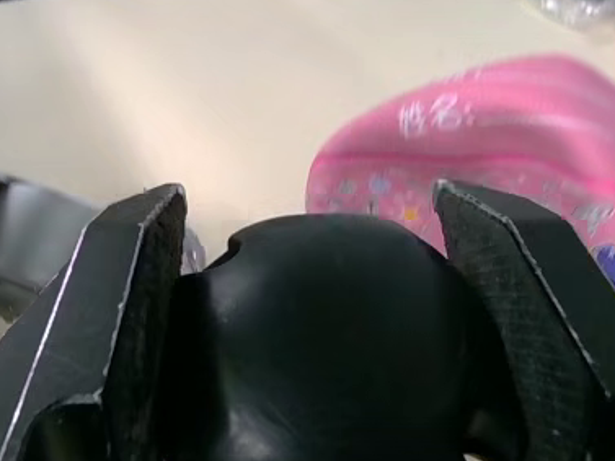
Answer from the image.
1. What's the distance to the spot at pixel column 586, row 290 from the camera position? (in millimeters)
The estimated depth of the spot at pixel column 586, row 290 from the camera is 69 millimeters.
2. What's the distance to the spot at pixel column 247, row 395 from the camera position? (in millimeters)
The estimated depth of the spot at pixel column 247, row 395 from the camera is 70 millimeters.
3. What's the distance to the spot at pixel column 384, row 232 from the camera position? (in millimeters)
The estimated depth of the spot at pixel column 384, row 232 from the camera is 88 millimeters.
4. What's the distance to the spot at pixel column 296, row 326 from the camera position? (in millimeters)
The estimated depth of the spot at pixel column 296, row 326 from the camera is 74 millimeters.
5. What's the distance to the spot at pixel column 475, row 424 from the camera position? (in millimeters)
The estimated depth of the spot at pixel column 475, row 424 from the camera is 74 millimeters.
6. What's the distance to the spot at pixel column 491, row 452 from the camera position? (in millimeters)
The estimated depth of the spot at pixel column 491, row 452 from the camera is 75 millimeters.
